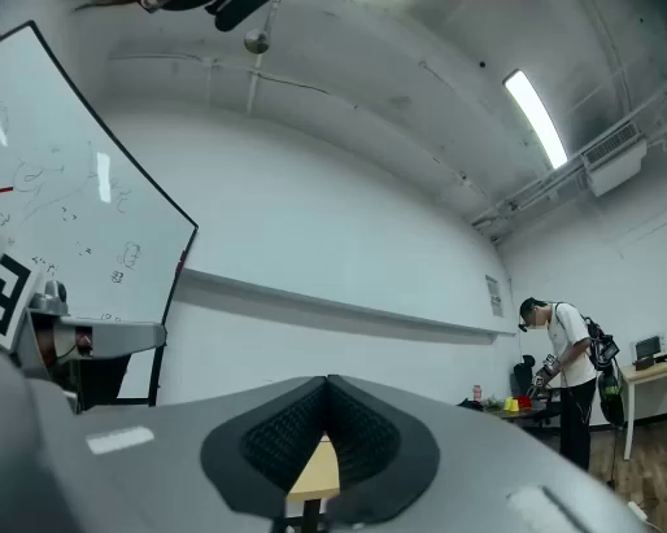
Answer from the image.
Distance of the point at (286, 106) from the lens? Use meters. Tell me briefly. Measured from the camera, the point at (286, 106) is 1.52m away.
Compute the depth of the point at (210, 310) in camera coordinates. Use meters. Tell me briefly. Along the camera's viewing axis, the point at (210, 310) is 0.95m out.
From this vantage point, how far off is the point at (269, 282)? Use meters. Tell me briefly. Relative to the camera, the point at (269, 282) sits at a depth of 1.01m.
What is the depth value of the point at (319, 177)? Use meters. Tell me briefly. From the lens, the point at (319, 177) is about 1.53m away.
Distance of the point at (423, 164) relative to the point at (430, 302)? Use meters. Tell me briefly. The distance of the point at (430, 302) from the point at (423, 164) is about 1.50m.
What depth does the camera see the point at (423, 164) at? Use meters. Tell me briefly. The point at (423, 164) appears at a camera distance of 1.94m.
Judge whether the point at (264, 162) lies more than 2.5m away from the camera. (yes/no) no
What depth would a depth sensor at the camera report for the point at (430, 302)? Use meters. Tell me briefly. Measured from the camera, the point at (430, 302) is 1.50m away.
